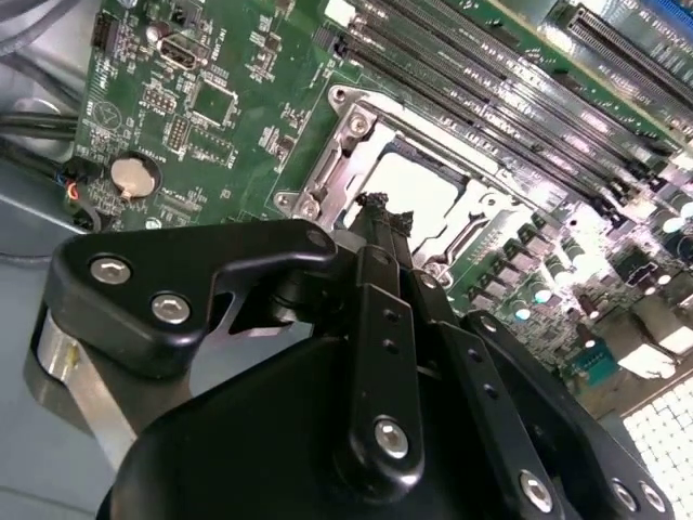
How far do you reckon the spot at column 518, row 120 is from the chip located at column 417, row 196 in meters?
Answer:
Approx. 0.05 meters.
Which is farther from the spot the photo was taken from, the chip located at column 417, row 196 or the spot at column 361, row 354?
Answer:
The chip located at column 417, row 196.
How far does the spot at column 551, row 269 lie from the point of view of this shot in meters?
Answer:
Approx. 0.22 meters.
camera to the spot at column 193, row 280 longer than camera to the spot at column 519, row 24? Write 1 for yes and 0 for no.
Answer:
0
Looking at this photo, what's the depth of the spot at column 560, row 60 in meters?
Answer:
Approx. 0.16 meters.
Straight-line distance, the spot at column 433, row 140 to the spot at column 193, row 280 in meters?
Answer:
Approx. 0.13 meters.
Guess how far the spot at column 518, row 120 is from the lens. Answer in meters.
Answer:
Approx. 0.18 meters.
